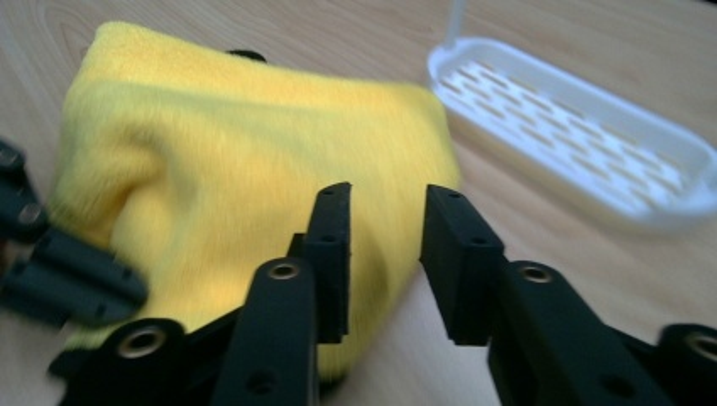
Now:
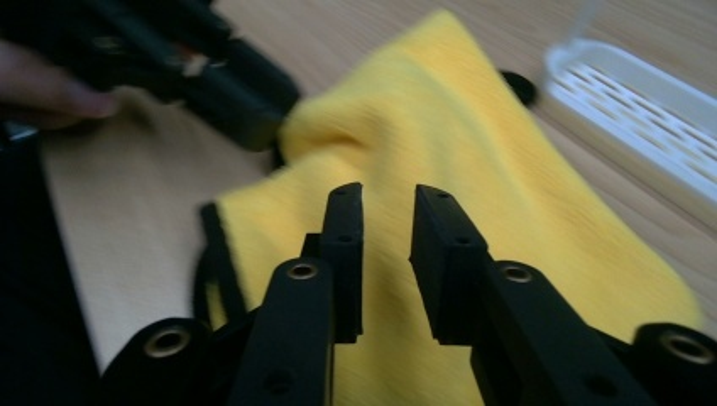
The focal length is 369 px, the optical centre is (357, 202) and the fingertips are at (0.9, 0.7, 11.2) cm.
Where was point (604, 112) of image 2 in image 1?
[491, 111]
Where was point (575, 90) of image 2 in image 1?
[462, 91]
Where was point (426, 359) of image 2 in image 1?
out of view
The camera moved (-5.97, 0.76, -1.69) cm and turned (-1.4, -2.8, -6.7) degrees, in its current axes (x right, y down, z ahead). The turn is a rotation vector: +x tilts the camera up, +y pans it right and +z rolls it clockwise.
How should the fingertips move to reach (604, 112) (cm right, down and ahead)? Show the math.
In image 1: (491, 111)
Lens distortion: small
Corrected for the turn = (491, 111) rotated by (1.4, 2.8, 6.7) degrees = (523, 117)
Parallax in x = 523 - 604 = -81 px
Pixels from centre = 523 - 357 = 166 px
Depth = (focal length * move right - pixels from centre * move ahead) / parallax = (369 * (-5.97) - 166 * (-1.69)) / (-81) = (-2202.93 - (-280.54)) / (-81) = -1922.39 / (-81) = 23.7 cm
Right of the camera ≈ 16.0 cm
Down from the camera ≈ -5.9 cm
Offset = (right, down, depth) - fingertips = (16.0, -5.9, 23.7) - (0.9, 0.7, 11.2) = (15.1, -6.6, 12.5) cm
Is that point where the fingertips would close? no
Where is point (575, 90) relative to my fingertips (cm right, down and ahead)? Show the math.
In image 1: (462, 91)
Lens distortion: small
Corrected for the turn = (462, 91) rotated by (1.4, 2.8, 6.7) degrees = (496, 94)
Parallax in x = 496 - 575 = -79 px
Pixels from centre = 496 - 357 = 139 px
Depth = (focal length * move right - pixels from centre * move ahead) / parallax = (369 * (-5.97) - 139 * (-1.69)) / (-79) = (-2202.93 - (-234.91)) / (-79) = -1968.02 / (-79) = 24.9 cm
Right of the camera ≈ 14.9 cm
Down from the camera ≈ -7.6 cm
Offset = (right, down, depth) - fingertips = (14.9, -7.6, 24.9) - (0.9, 0.7, 11.2) = (14.0, -8.3, 13.7) cm
Is that point where the fingertips would close? no
